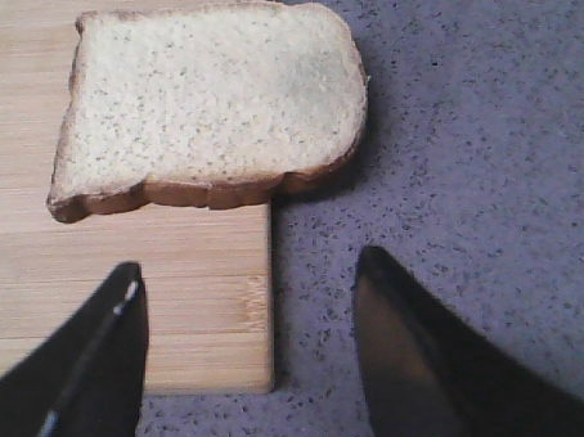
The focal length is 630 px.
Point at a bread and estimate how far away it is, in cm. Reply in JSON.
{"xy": [216, 106], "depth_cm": 28.4}
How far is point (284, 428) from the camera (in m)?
0.24
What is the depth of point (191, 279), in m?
0.26
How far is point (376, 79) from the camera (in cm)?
32.4
